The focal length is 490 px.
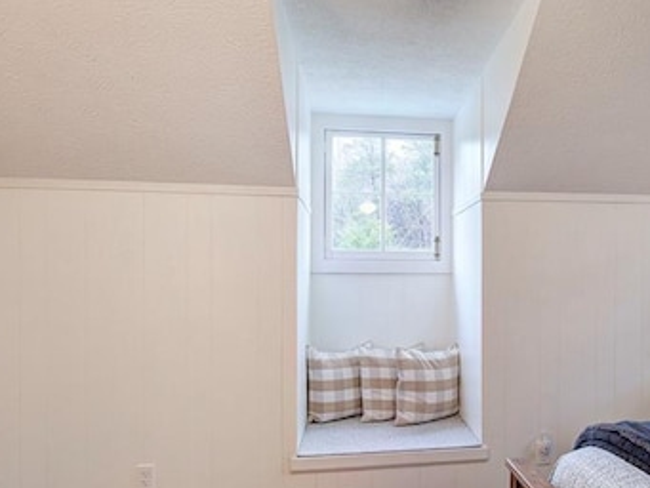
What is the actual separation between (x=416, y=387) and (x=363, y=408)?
0.32 m

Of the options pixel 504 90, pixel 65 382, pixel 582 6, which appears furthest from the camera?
pixel 65 382

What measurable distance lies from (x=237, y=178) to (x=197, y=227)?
0.29m

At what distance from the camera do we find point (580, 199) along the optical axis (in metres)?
2.33

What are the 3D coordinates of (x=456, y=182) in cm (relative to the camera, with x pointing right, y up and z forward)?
(81, 37, 288)

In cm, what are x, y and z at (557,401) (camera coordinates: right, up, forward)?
(118, -80, 225)

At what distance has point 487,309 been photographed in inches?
90.4

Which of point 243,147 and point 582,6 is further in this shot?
point 243,147

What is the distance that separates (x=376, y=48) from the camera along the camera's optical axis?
2240 millimetres

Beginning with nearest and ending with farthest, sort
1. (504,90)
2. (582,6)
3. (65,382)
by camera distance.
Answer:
(582,6) → (504,90) → (65,382)

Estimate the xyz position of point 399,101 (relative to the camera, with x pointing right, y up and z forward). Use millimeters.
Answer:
(445, 790, 2791)

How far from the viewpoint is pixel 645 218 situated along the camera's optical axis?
2.31 meters

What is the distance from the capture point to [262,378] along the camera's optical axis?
2.34m

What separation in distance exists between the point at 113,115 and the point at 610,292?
7.82ft

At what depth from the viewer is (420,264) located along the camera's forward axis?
2.96 meters

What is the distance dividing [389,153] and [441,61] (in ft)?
2.69

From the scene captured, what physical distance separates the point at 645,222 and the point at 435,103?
133cm

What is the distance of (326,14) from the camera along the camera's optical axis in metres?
2.04

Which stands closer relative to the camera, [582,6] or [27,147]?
[582,6]

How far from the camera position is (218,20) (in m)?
1.82

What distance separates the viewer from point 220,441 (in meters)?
2.33

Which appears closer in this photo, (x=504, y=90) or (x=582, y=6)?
(x=582, y=6)

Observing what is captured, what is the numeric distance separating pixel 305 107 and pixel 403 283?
113 cm
